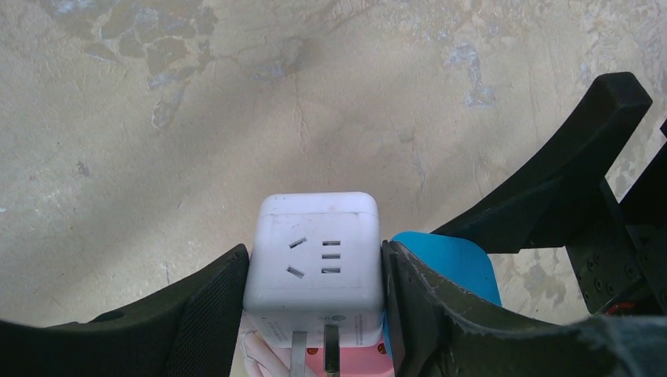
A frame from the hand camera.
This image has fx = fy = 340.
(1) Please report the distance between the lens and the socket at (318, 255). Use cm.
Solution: Roughly 13.9 cm.
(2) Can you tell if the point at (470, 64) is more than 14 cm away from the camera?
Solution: Yep.
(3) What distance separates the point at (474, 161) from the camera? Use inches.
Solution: Roughly 11.1 in.
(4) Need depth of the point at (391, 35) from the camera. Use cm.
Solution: Roughly 26.6 cm.
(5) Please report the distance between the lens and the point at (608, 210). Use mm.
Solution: Roughly 146 mm.
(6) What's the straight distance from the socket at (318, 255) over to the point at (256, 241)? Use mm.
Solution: Roughly 29 mm.
